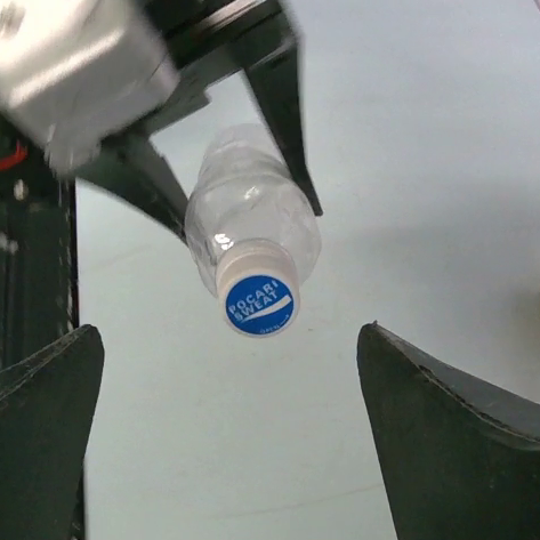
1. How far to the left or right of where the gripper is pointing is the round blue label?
1.1 cm right
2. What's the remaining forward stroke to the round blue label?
2.2 cm
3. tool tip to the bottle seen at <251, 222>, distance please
6.6 cm
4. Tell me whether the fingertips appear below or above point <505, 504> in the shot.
above
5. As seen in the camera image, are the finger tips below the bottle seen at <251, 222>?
yes
